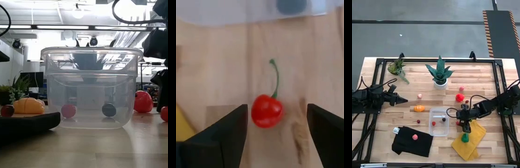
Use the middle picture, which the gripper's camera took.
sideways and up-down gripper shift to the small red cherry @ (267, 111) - left: 0.9 cm; down: 0.1 cm
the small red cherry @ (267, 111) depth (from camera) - 10.9 cm
